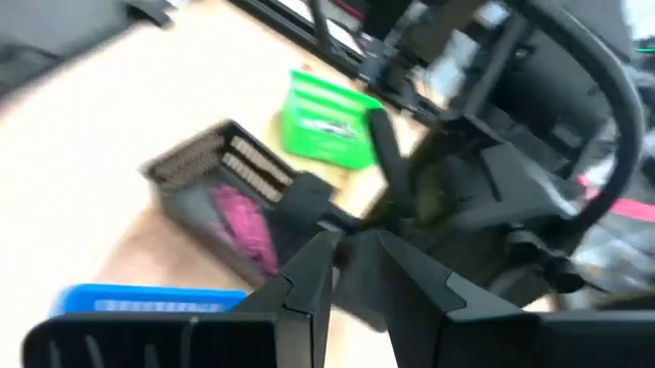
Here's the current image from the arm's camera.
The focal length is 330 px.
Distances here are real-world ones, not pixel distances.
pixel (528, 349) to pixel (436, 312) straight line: 2.4 cm
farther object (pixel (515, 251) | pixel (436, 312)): pixel (515, 251)
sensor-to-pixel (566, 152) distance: 17.6 cm
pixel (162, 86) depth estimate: 38.7 cm
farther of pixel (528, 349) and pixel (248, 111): pixel (248, 111)
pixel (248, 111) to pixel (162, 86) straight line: 10.4 cm
